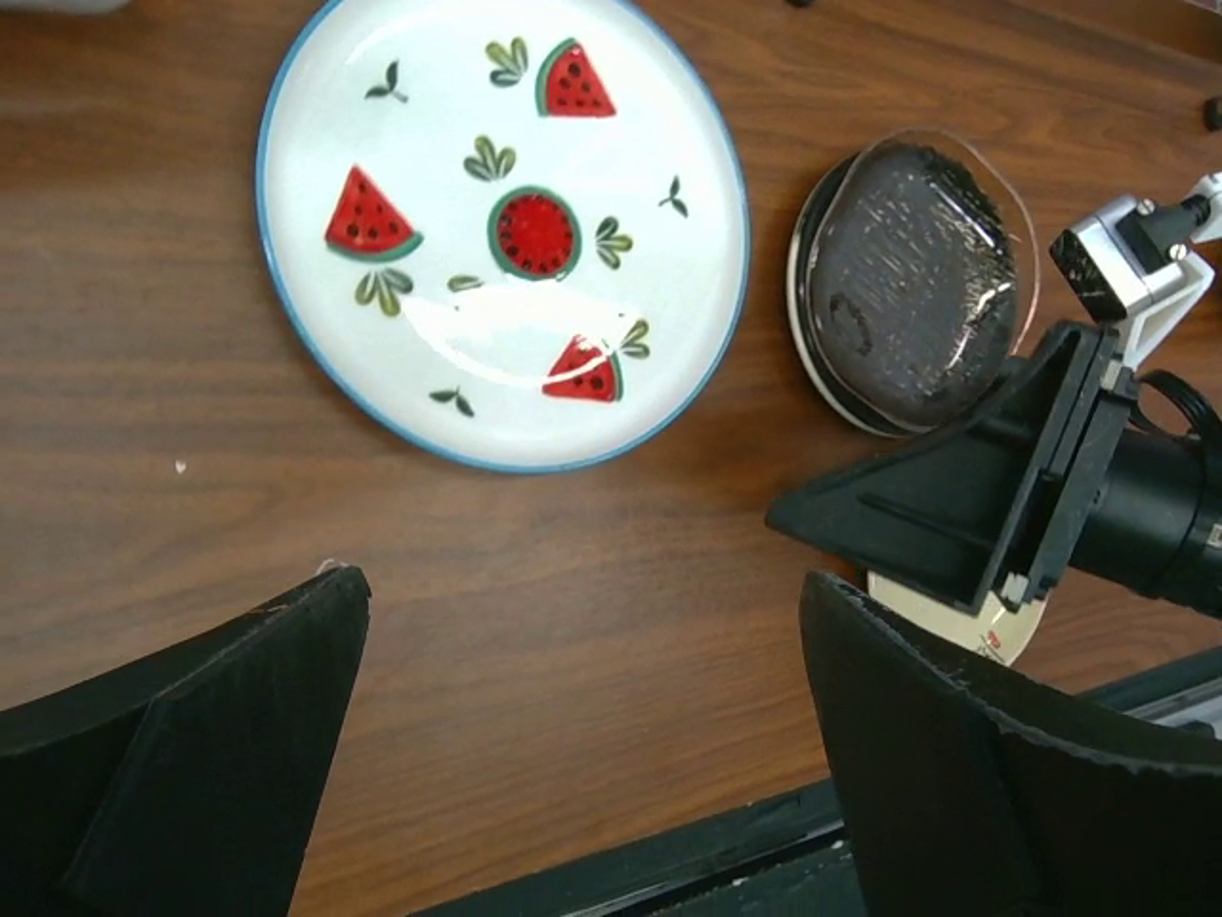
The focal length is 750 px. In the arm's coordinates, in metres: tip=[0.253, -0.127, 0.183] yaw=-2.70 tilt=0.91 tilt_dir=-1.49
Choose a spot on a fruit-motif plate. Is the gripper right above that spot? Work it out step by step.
Fruit-motif plate: at (503, 195)
Going straight down, the gripper lands at: (423, 517)
Offset right in the image ≈ 0.030 m
Offset up in the image ≈ 0.133 m
Image right, in the arm's axes = (cos(yaw), sin(yaw)) = (cos(-2.70), sin(-2.70)) = (-0.904, -0.427)
Image up, in the arm's axes = (-sin(yaw), cos(yaw)) = (0.427, -0.904)
Move = offset right × image right + offset up × image up = 0.030 × (-0.904, -0.427) + 0.133 × (0.427, -0.904) = (0.030, -0.133) m
Goal = tip + move = (0.253, -0.127) + (0.030, -0.133) = (0.283, -0.260) m
Length of the move = √(0.030² + (-0.133)²) = 0.136 m
Lined up (within 0.02 m)? 0.136 ≥ 0.02, so no
